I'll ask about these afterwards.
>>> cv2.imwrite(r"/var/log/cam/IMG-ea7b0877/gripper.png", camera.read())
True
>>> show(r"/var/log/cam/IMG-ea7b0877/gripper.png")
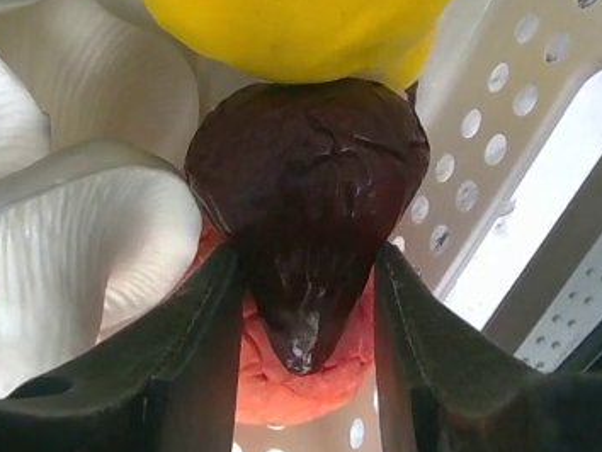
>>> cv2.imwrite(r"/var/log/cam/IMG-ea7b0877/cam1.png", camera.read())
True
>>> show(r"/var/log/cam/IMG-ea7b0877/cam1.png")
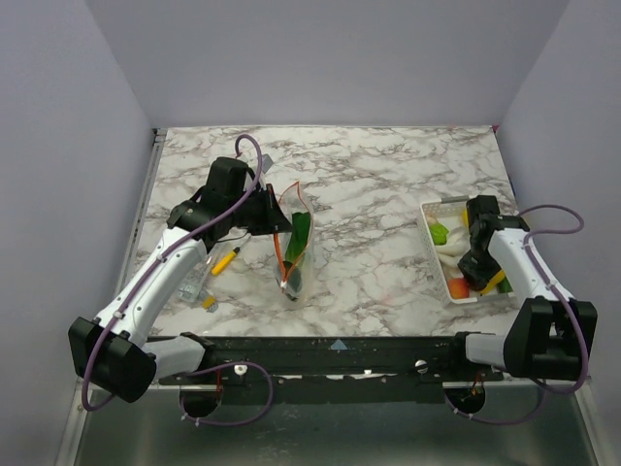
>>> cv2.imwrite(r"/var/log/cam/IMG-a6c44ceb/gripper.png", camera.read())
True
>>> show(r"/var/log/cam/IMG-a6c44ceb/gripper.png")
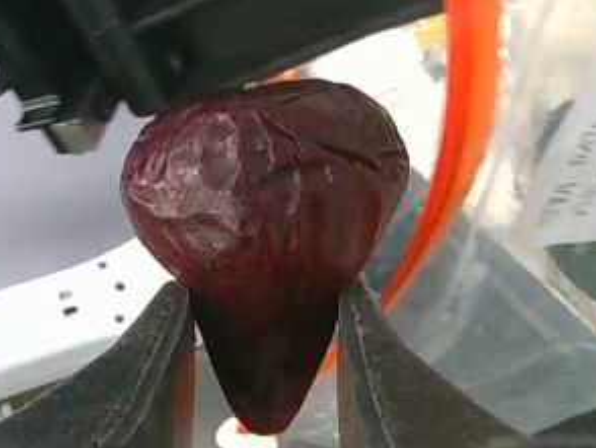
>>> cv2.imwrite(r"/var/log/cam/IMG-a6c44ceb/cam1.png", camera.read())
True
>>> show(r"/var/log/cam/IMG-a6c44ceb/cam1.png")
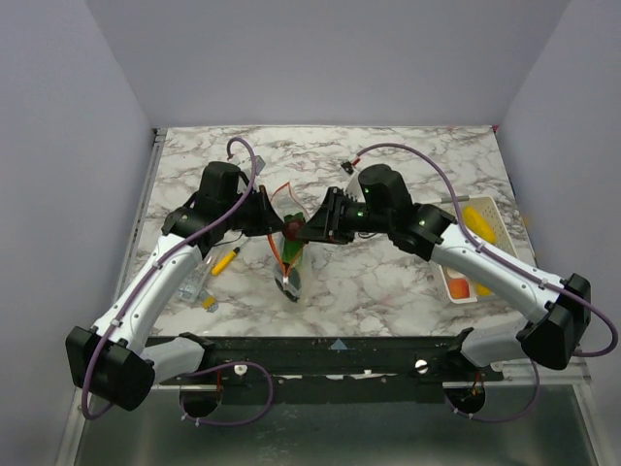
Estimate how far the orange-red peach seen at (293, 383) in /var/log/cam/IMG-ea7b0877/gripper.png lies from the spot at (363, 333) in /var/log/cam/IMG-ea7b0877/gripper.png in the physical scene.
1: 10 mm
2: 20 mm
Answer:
2
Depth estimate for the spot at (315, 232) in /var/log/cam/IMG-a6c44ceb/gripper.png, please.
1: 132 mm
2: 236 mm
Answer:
1
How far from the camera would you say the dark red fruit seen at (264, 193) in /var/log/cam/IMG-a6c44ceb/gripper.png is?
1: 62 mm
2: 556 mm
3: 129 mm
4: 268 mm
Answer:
3
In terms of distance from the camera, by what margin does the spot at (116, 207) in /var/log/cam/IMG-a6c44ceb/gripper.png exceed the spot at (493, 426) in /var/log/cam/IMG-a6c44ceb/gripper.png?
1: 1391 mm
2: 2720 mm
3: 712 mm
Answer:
3
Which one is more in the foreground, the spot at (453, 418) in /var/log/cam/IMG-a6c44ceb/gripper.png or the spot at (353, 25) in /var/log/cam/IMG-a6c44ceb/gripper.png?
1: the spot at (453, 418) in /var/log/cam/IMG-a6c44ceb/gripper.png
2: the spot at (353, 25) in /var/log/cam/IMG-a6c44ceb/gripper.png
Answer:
1
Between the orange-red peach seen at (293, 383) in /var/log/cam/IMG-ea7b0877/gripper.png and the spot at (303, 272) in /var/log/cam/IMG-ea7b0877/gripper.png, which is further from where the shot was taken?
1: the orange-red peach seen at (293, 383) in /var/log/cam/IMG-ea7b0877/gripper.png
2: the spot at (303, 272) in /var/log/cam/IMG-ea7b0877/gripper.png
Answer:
1
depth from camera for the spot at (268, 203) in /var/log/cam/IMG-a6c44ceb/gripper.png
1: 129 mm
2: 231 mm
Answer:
1
